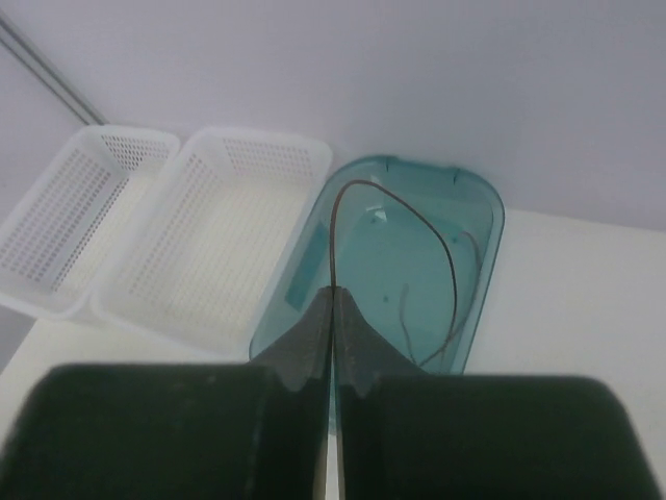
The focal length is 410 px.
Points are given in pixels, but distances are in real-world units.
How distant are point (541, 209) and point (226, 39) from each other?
19.31 inches

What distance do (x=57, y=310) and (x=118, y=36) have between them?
1.313 ft

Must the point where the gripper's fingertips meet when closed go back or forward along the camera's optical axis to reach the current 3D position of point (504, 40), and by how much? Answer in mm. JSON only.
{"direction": "forward", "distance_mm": 240}

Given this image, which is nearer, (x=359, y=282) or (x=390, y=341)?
(x=390, y=341)

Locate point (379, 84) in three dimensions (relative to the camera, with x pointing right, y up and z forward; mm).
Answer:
(50, 201, 488)

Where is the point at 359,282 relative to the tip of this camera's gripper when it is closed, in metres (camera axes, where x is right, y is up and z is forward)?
(0.034, -0.029, 0.456)

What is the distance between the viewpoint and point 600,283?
536mm

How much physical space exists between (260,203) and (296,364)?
2.145ft

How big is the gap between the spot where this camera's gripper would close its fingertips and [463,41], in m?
0.36

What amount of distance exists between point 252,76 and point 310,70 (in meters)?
0.09

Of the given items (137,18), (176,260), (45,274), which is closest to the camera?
(137,18)

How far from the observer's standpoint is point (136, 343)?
25.13 inches

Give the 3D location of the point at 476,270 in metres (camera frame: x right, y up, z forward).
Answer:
(0.193, -0.026, 0.567)

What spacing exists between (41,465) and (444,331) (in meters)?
0.55

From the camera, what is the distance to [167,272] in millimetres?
661

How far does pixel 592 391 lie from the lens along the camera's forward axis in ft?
0.11

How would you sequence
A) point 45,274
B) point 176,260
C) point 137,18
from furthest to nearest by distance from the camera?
point 45,274 → point 176,260 → point 137,18

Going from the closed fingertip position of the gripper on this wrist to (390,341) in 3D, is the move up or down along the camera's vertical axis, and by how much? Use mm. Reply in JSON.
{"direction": "down", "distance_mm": 104}

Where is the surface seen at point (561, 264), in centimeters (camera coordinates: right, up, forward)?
(30.9, -1.7, 56.0)

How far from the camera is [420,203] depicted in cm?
63.0

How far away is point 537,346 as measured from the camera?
51.5 centimetres

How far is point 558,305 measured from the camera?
21.03 inches

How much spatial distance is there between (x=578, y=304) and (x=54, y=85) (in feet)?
2.94

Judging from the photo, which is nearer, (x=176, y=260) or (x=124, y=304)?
(x=124, y=304)

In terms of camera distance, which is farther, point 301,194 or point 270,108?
point 301,194

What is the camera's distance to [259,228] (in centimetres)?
68.8

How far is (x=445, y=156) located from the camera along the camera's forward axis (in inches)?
22.22
